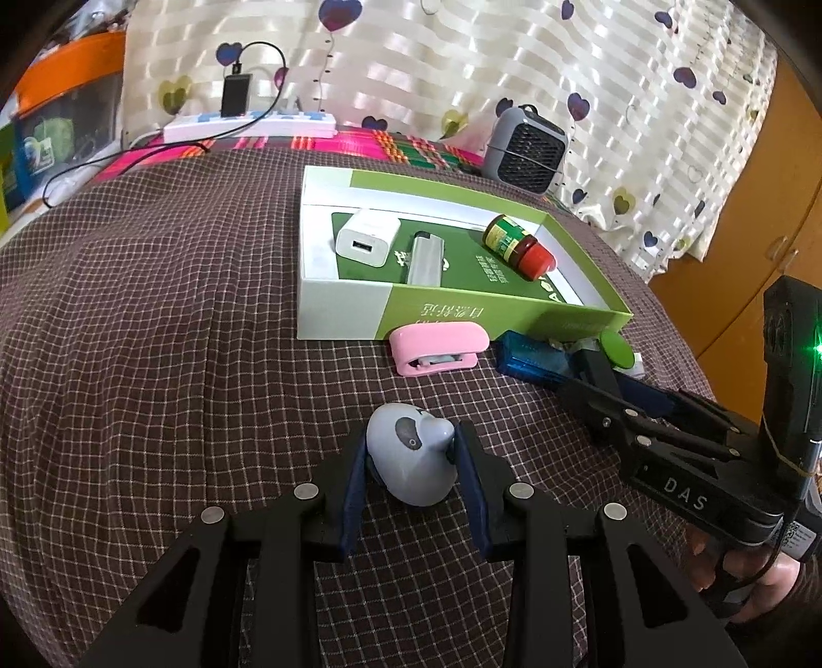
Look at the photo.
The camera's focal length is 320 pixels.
**Question:** Which side of the frame, left or right, would you cut away to lose the power strip while keeping the red-capped bottle seen at (x=519, y=247)?
**Answer:** left

**Question:** Which would take more copies to span the length of a table: the grey fan heater or the blue case seen at (x=535, y=357)?
**Answer:** the blue case

**Question:** Suppose the picture is drawn on a screen starting at its bottom row. Which shows up first, the grey egg-shaped gadget or the silver lighter?
**Answer:** the grey egg-shaped gadget

**Question:** Looking at the front of a transparency of this image, is the green disc on the left or right of the silver lighter?
**Answer:** right

**Question:** Which side of the white charger, left or right in the camera view, faces away from the green disc?
**Answer:** left

**Question:** Splitting the picture with one vertical line so the power strip and the pink stapler land on different sides, which side gets the power strip: right or left?
**Answer:** left

